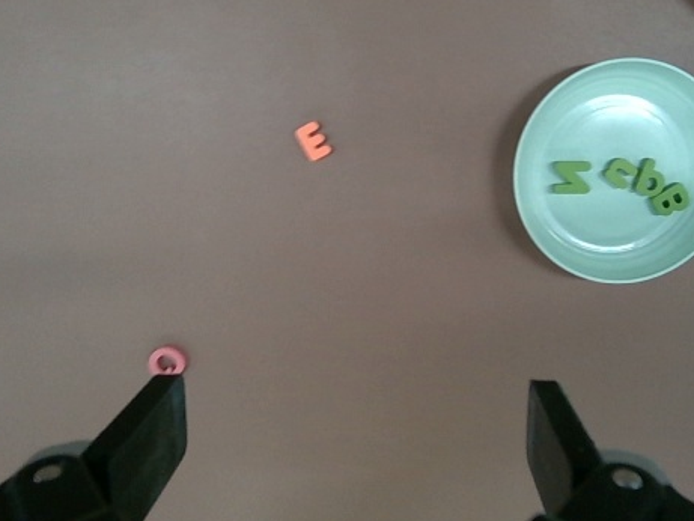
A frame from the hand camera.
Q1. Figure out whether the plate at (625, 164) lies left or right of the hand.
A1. right

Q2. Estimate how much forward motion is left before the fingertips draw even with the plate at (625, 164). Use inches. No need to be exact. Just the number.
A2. 14

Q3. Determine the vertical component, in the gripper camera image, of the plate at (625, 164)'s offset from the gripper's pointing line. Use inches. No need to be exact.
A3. up 2

